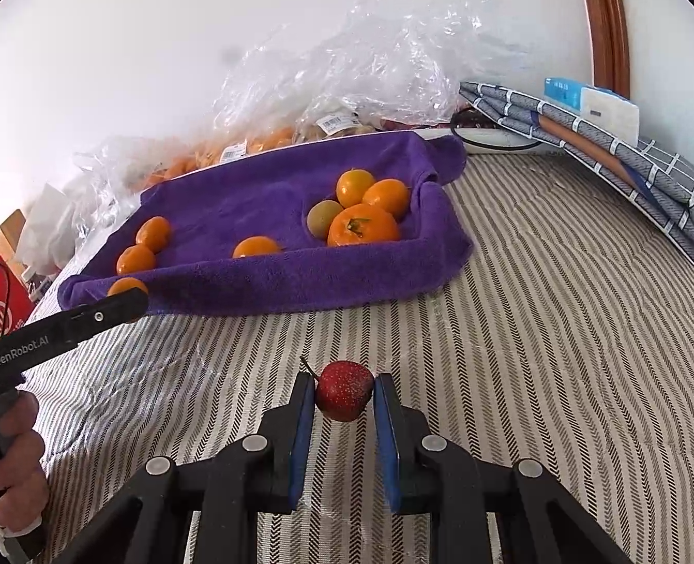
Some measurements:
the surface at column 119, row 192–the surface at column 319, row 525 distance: 48 centimetres
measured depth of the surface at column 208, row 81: 42 centimetres
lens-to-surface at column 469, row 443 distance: 11 centimetres
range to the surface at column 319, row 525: 10 centimetres
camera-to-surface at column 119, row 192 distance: 37 centimetres
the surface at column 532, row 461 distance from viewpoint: 6 centimetres
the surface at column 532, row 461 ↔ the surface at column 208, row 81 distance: 60 centimetres
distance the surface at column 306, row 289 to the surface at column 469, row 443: 12 centimetres
